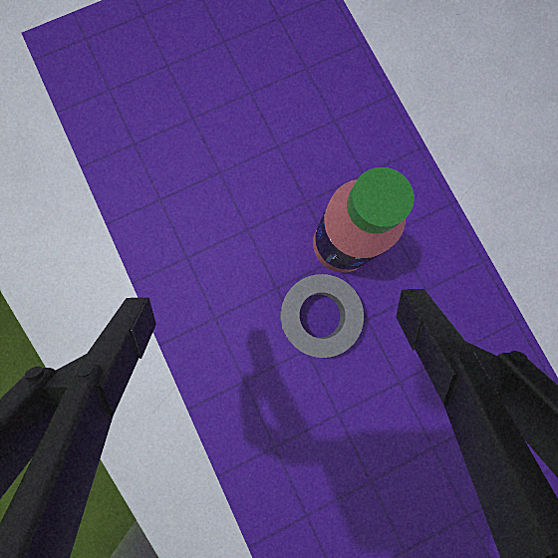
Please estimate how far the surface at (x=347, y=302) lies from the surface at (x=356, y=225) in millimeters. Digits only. 77
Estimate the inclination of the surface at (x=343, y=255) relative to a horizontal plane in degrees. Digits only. 90
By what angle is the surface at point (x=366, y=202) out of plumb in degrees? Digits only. 90
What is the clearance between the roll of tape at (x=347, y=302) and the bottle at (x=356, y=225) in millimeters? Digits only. 7
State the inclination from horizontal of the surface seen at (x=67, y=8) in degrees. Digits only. 1
